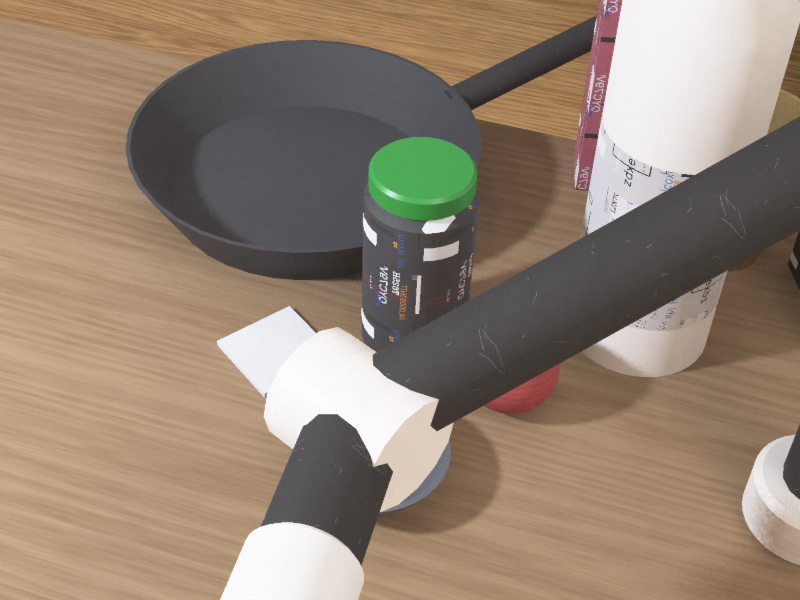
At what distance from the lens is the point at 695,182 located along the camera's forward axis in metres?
0.489

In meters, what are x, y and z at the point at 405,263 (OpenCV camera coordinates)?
(0.003, -0.020, 0.685)

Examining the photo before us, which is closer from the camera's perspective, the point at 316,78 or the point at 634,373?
the point at 634,373

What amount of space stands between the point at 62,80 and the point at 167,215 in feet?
0.800

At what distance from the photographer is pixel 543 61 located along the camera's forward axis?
904 millimetres

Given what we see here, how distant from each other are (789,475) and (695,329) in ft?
0.387

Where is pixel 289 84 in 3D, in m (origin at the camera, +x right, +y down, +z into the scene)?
(-0.083, -0.162, 0.932)

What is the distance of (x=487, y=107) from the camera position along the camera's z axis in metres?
2.033

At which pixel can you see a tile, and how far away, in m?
(266, 346), 0.755 m

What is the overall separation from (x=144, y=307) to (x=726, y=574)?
1.257 feet

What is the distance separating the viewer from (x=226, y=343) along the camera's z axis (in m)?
0.755

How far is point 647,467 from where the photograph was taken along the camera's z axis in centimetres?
70.1

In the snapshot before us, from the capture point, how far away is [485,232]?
84.4cm

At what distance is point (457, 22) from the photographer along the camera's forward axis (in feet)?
7.285

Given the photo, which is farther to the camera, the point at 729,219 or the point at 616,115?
the point at 616,115

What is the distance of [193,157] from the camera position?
34.91 inches

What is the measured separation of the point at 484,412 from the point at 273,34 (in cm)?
156.3

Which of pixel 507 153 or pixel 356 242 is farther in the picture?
pixel 507 153
